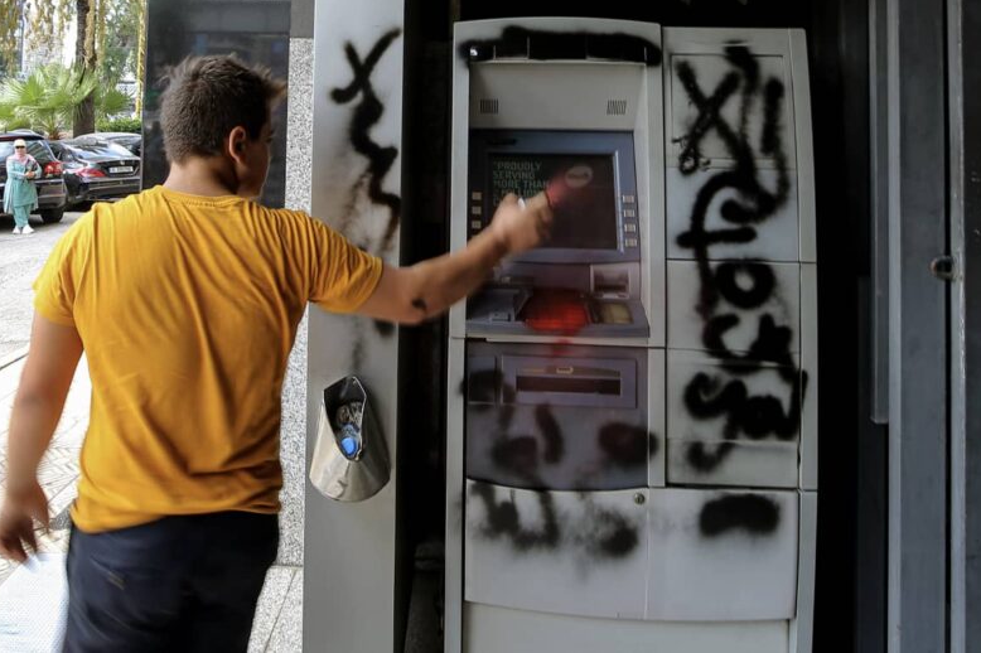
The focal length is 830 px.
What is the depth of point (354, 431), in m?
2.113
